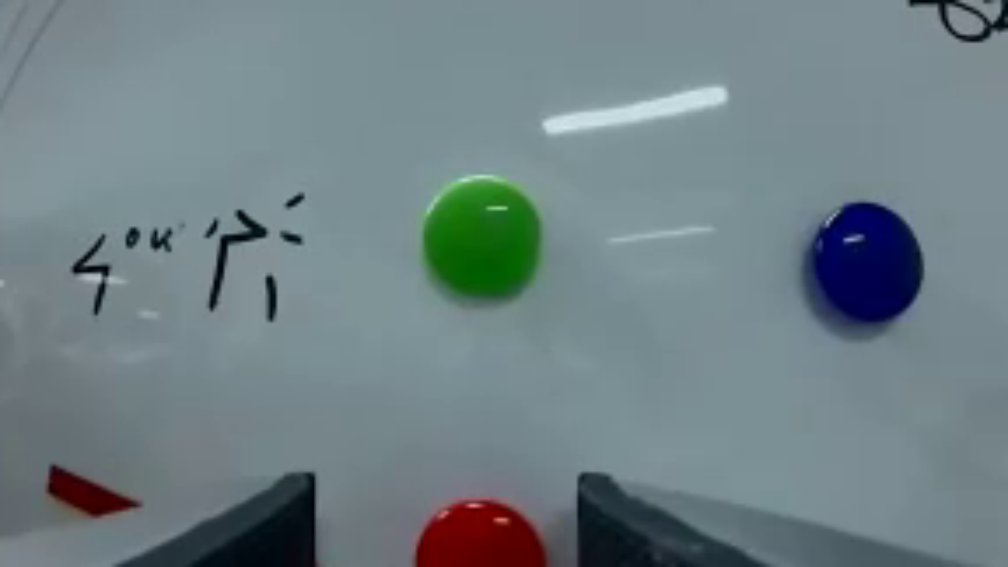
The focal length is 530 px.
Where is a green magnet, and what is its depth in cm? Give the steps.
Position in the image: (481, 239)
Opposite edges: (483, 176), (483, 299)
Size in pixels = 299 - 176 = 123 px
True size ≈ 3.0 cm
Distance from the camera = focal length × true size / size in pixels = 530 × 3.0 / 123 = 12.9 cm
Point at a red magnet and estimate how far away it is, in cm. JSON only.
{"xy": [481, 558], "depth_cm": 11.0}
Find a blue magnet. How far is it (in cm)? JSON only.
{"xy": [869, 260], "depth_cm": 10.6}
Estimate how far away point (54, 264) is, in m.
0.164
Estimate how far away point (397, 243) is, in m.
0.139
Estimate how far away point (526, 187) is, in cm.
13.7
